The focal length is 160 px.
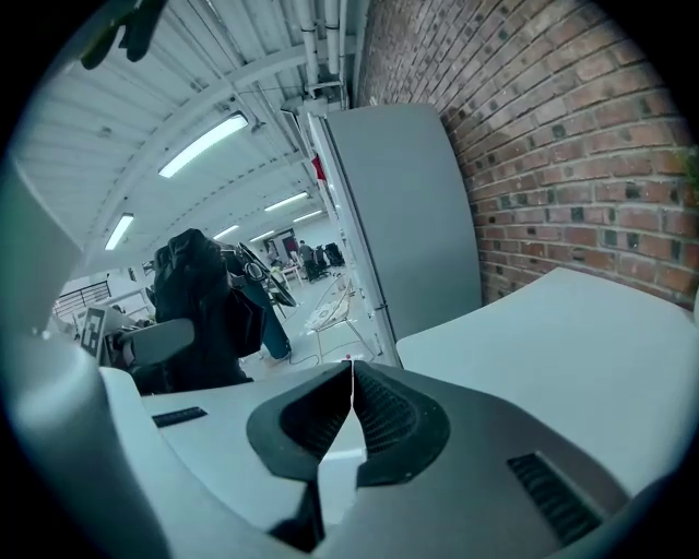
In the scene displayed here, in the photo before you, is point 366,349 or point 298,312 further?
point 298,312

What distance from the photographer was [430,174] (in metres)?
0.557

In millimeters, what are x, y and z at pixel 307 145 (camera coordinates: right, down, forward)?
(-317, -948, 974)

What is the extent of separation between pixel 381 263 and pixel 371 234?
12.0 centimetres

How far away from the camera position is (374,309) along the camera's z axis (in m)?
0.677

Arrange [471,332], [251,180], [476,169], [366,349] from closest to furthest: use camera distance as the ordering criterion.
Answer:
[471,332], [476,169], [366,349], [251,180]

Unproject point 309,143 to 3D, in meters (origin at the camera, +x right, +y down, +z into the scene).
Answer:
(-0.299, -0.954, 0.960)

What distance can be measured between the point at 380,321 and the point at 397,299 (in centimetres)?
12.0

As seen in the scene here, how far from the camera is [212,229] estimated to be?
3353 millimetres

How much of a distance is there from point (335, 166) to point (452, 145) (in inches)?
22.89

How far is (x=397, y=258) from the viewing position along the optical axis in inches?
24.87

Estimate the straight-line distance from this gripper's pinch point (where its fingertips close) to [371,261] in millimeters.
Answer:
548

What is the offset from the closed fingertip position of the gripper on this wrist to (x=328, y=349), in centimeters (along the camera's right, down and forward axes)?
(-24.7, 72.0, 157.6)

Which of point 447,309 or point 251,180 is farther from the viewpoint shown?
point 251,180

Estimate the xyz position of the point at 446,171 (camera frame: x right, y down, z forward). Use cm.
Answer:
(38.6, -43.6, 55.4)

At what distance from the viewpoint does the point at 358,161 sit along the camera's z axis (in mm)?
540

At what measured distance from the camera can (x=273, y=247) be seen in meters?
3.624

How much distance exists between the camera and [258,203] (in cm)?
333.4

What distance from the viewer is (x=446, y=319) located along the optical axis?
0.708m

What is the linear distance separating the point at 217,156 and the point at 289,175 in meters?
1.626

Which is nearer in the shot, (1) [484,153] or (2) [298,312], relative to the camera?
(1) [484,153]

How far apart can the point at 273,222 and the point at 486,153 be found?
3.968 m

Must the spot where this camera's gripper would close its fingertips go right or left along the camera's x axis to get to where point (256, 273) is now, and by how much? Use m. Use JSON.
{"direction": "left", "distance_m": 0.919}

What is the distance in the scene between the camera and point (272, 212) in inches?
136.49

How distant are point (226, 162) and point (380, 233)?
3.024 meters

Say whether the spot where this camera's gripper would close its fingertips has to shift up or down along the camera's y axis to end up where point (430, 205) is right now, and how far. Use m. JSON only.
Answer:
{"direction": "up", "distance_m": 0.340}

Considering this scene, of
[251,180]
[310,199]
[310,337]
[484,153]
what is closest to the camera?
[484,153]
